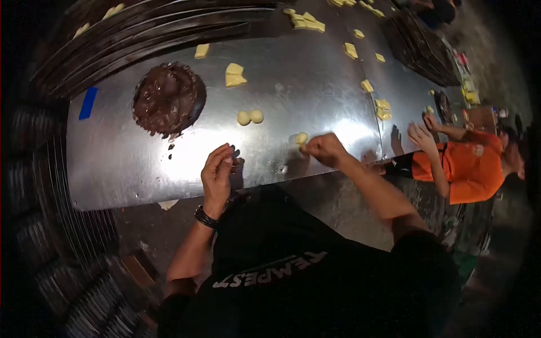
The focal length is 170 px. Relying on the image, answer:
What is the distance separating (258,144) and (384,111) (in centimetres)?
50.3

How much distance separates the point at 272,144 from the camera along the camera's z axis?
455mm

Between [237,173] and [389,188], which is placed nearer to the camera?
[389,188]

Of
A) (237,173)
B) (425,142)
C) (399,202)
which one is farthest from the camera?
(425,142)

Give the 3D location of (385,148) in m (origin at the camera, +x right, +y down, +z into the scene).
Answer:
(0.423, -0.066, 0.556)

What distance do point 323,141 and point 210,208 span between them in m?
0.279

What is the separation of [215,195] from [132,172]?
290 millimetres

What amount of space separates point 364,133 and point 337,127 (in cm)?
11.6

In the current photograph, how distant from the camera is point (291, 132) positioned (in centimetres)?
46.5

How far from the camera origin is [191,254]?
0.934ft

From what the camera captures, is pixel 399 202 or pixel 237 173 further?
pixel 237 173

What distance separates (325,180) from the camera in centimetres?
134.5

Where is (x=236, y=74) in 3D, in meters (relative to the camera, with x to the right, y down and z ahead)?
(-0.101, -0.248, 0.420)

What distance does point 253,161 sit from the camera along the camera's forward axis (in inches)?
17.55

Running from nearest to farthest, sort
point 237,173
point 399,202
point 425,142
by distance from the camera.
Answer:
point 399,202 → point 237,173 → point 425,142

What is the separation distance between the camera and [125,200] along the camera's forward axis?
0.360 metres

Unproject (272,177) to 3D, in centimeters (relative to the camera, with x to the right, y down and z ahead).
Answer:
(-0.3, 3.1, 46.1)

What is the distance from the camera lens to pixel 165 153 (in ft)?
1.281

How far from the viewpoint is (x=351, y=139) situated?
1.678ft

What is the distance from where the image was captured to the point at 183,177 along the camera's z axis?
0.405 meters

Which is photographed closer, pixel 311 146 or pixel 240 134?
pixel 311 146

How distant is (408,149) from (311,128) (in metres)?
0.501

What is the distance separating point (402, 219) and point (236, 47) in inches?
24.76
